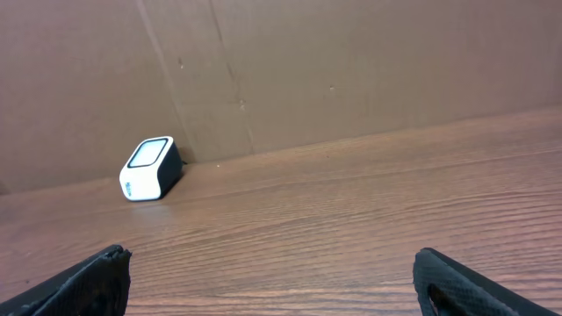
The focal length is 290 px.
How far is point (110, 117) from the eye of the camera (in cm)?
66.4

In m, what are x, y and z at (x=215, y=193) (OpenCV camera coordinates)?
(-0.117, 0.068, 0.530)

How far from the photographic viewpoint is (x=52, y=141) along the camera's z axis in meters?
0.716

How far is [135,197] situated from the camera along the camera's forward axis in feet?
1.848

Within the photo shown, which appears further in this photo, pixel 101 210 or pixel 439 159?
pixel 101 210

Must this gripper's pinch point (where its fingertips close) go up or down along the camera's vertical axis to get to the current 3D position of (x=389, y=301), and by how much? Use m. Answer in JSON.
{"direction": "down", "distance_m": 0.103}

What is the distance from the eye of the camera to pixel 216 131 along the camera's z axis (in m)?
0.649

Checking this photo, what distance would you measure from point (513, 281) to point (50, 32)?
0.852m

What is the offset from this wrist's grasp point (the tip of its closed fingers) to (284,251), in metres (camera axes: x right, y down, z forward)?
(0.007, 0.084, 0.263)

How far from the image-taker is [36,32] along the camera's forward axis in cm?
59.3

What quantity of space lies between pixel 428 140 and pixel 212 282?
44.6 cm

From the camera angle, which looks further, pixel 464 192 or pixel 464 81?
pixel 464 81

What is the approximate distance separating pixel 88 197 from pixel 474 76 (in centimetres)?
85.9

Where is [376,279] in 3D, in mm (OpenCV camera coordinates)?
(101, 127, 293)

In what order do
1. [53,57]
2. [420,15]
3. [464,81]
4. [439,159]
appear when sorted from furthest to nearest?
[53,57] → [464,81] → [420,15] → [439,159]

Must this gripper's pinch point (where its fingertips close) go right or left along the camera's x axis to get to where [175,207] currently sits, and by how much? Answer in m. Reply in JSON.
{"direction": "left", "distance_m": 0.189}

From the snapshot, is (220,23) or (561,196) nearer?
(561,196)

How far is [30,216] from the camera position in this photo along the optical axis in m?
0.626

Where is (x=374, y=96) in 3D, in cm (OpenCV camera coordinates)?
(19.5, -12.1, 57.7)

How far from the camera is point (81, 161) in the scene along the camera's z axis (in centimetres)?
73.3

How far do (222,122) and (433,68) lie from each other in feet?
1.449

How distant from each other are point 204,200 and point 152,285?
0.185 metres

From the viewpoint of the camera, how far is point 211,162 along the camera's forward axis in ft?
2.200

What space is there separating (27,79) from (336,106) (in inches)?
27.58

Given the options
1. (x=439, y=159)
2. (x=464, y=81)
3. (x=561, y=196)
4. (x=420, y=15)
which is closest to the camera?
(x=561, y=196)

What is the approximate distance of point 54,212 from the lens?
0.616 meters

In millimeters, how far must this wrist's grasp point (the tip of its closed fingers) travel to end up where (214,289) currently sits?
273
